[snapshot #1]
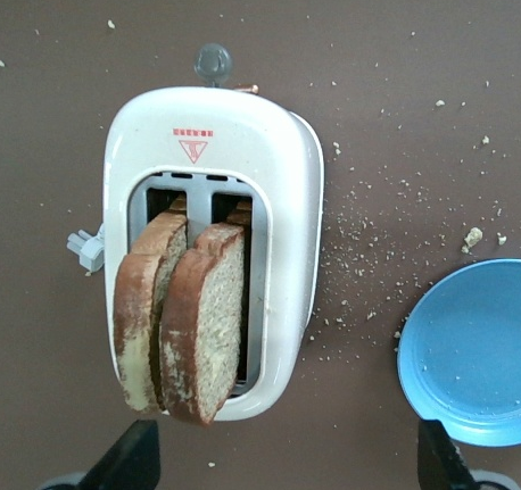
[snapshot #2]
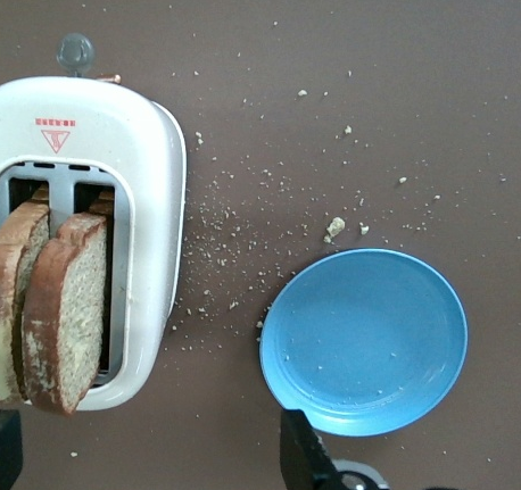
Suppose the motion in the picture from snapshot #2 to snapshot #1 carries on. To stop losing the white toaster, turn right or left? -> Right.
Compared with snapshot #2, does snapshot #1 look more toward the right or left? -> Left.
